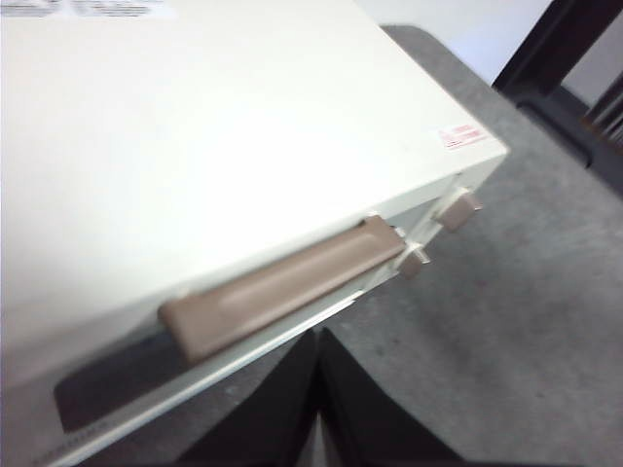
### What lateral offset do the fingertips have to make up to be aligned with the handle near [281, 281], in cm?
1.8 cm left

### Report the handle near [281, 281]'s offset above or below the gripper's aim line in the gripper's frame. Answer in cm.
2.3 cm down

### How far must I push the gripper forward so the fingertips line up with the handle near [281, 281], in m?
0.082 m

